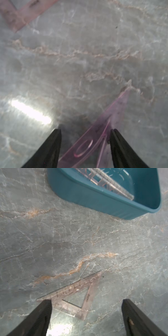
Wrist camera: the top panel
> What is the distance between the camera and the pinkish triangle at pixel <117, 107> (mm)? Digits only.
105
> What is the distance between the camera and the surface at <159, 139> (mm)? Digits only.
109
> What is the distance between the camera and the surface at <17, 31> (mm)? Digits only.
99
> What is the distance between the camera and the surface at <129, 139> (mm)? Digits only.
106
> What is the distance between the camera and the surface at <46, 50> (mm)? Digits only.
100
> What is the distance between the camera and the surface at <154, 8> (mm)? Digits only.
111
